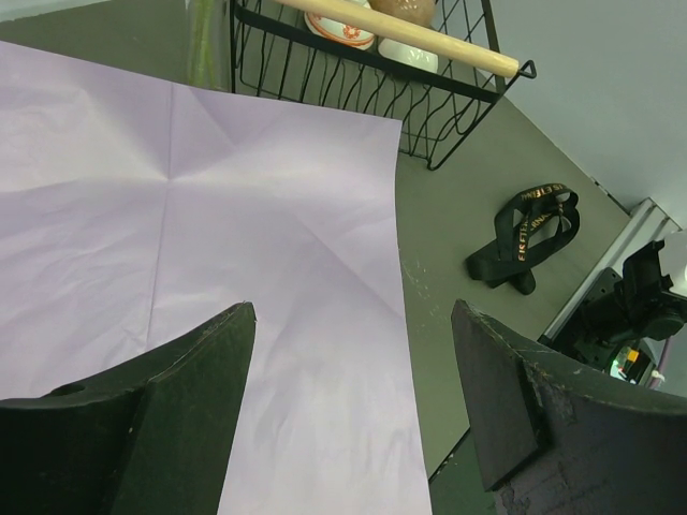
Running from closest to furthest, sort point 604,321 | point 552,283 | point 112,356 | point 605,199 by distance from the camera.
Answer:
point 112,356 → point 604,321 → point 552,283 → point 605,199

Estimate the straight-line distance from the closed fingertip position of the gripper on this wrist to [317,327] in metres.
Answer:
0.301

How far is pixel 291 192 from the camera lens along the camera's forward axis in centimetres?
50.3

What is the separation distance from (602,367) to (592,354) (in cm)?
2.0

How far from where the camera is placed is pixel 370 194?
0.531 m

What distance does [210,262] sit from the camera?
0.439 metres

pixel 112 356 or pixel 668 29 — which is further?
pixel 668 29

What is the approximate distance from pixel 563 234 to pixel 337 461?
44.8 centimetres

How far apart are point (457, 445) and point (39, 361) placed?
40.1cm

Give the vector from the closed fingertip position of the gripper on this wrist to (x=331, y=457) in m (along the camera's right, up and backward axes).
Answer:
(-0.018, -0.168, -0.242)

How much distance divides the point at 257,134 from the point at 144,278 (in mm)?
197

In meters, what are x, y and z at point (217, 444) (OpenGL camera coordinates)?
(-0.035, -0.049, -0.110)

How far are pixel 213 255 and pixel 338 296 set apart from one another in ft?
0.465

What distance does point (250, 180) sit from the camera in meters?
0.487

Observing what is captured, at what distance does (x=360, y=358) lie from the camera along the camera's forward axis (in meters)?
0.443

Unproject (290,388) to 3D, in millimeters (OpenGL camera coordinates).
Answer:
(-57, -127, -408)

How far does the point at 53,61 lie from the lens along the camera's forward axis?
0.406 metres

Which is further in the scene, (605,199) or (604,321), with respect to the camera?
(605,199)

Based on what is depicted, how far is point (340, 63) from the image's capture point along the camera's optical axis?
0.633 m

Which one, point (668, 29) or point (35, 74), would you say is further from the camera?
point (668, 29)

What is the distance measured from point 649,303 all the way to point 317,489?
1.269 feet

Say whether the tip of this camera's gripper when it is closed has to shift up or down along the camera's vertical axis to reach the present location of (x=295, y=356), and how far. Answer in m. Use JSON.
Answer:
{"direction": "down", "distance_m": 0.080}

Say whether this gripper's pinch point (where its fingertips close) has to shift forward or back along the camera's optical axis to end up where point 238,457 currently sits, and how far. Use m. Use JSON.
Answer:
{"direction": "forward", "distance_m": 0.219}

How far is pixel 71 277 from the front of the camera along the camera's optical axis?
0.390 m

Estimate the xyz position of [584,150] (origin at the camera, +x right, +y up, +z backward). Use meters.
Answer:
(0.416, 0.190, -0.733)

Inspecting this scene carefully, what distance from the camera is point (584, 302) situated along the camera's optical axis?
1.838 feet

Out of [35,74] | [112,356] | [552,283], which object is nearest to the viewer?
[112,356]
